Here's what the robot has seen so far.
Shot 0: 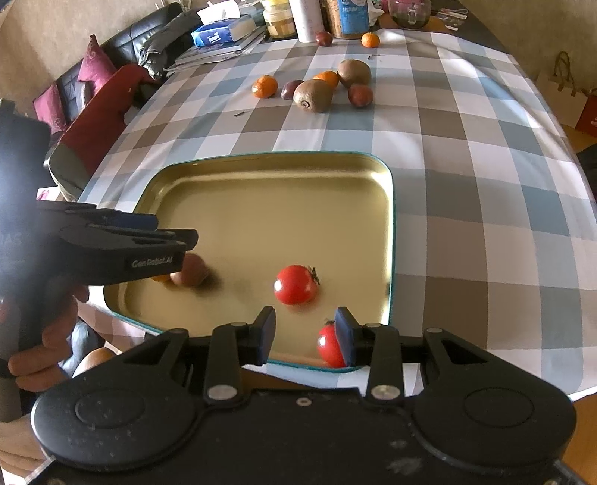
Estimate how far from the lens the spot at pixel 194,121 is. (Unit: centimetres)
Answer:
43.8 cm.
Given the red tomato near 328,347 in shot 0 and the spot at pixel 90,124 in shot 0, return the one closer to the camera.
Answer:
The red tomato near 328,347 in shot 0.
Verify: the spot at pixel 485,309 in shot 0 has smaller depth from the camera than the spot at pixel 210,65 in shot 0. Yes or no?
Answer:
Yes.
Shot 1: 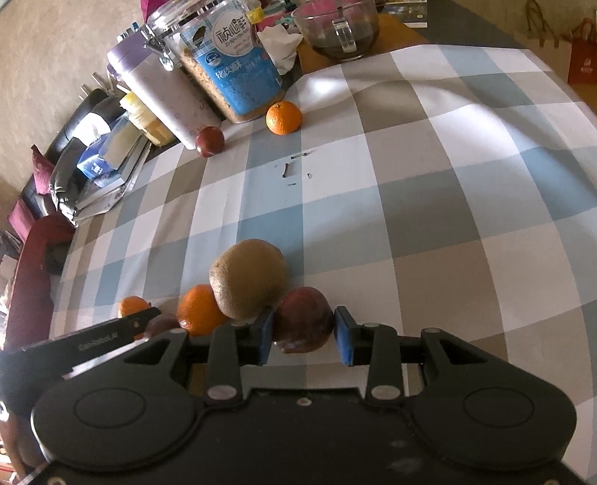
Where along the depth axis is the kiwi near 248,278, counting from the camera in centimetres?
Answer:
17.0 cm.
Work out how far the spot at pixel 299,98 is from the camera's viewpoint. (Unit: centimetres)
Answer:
30.4 cm.
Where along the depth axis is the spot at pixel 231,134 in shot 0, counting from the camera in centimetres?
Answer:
39.0 cm.
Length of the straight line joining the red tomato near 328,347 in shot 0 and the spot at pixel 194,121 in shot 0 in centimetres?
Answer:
44.0 cm.
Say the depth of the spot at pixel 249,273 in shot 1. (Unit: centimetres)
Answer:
17.0 cm.
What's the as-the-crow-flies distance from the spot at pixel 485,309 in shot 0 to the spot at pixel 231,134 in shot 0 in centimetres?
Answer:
39.9 cm.
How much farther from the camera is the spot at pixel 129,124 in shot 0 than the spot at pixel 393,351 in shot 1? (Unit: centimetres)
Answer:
44.5 cm.
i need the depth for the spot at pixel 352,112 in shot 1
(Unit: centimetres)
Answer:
26.3 cm.
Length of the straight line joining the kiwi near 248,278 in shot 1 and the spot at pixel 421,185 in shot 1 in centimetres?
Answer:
14.3 cm.
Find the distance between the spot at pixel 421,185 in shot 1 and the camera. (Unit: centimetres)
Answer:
19.7 cm.
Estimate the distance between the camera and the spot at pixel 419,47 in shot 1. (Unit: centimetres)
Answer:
25.7 cm.
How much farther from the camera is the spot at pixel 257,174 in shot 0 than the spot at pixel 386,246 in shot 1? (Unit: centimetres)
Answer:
13.8 cm.
